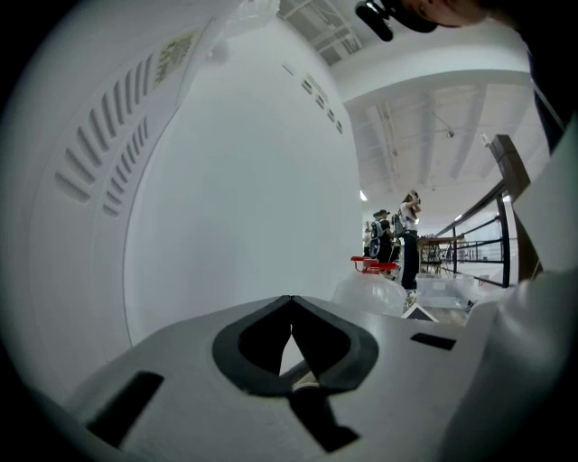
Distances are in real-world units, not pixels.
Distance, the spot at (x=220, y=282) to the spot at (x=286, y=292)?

About 7.9 in

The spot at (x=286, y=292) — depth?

About 15.0 in

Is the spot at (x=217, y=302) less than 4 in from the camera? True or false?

False

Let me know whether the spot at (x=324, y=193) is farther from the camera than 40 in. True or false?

False

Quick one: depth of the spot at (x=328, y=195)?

About 24.1 in

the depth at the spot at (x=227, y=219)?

About 10.6 in

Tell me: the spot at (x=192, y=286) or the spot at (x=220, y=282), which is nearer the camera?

The spot at (x=192, y=286)

